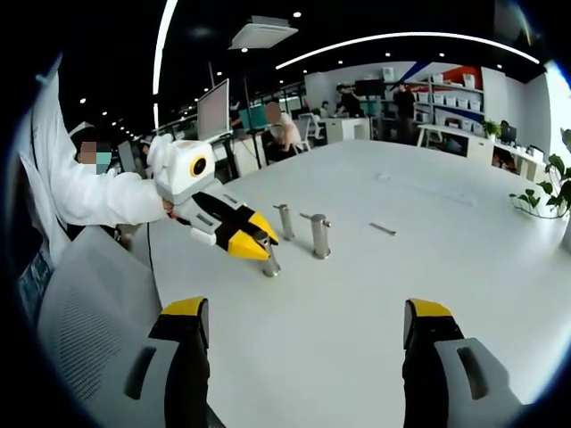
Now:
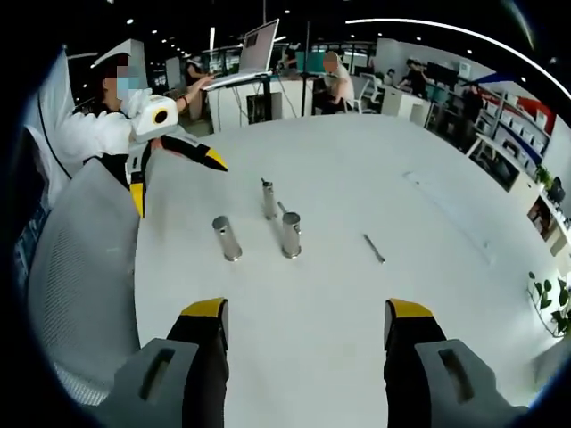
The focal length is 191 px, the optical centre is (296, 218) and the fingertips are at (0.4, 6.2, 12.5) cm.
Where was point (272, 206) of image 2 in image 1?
[290, 226]
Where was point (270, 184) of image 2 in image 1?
[284, 205]
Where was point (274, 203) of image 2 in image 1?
[292, 222]
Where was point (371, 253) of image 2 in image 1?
[383, 233]
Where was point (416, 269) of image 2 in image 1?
[421, 231]
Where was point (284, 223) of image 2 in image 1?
[313, 224]
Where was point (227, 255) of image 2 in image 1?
[267, 273]
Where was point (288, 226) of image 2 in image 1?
[317, 225]
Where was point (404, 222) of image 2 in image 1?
[395, 205]
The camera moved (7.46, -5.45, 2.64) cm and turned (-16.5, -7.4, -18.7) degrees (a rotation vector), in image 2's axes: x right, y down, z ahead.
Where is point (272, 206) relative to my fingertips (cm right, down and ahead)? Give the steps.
In image 1: (290, 226)
Lens distortion: small
Corrected for the turn = (290, 226) rotated by (16.5, 7.4, 18.7) degrees = (322, 173)
Disparity in x = 322 - 272 = 50 px
Pixels from centre = 322 - 296 = 26 px
Depth = (focal length * move right - pixels from centre * move ahead) / disparity = (191 * 7.46 - 26 * 2.64) / 50 = (1424.86 - 68.64) / 50 = 1356.22 / 50 = 27.1 cm
Right of the camera = (x - centre x) * depth / focal length = (272 - 296) * 27.1 / 191 = -3.4 cm
Down from the camera = (y - centre y) * depth / focal length = (206 - 218) * 27.1 / 191 = -1.7 cm
From the fingertips = (right, down, depth) - fingertips = (-3.4, -1.7, 27.1) - (0.4, 6.2, 12.5) = (-3.8, -7.9, 14.6) cm
Would closing now pinch that exact spot? no
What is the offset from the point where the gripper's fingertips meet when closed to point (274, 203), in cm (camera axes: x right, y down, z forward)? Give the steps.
In image 1: (292, 222)
Lens distortion: small
Corrected for the turn = (292, 222) rotated by (16.5, 7.4, 18.7) degrees = (325, 169)
Disparity in x = 325 - 274 = 51 px
Pixels from centre = 325 - 296 = 29 px
Depth = (focal length * move right - pixels from centre * move ahead) / disparity = (191 * 7.46 - 29 * 2.64) / 51 = (1424.86 - 76.56) / 51 = 1348.3 / 51 = 26.4 cm
Right of the camera = (x - centre x) * depth / focal length = (274 - 296) * 26.4 / 191 = -3.0 cm
Down from the camera = (y - centre y) * depth / focal length = (203 - 218) * 26.4 / 191 = -2.1 cm
From the fingertips = (right, down, depth) - fingertips = (-3.0, -2.1, 26.4) - (0.4, 6.2, 12.5) = (-3.4, -8.3, 13.9) cm
Would closing now pinch that exact spot? no
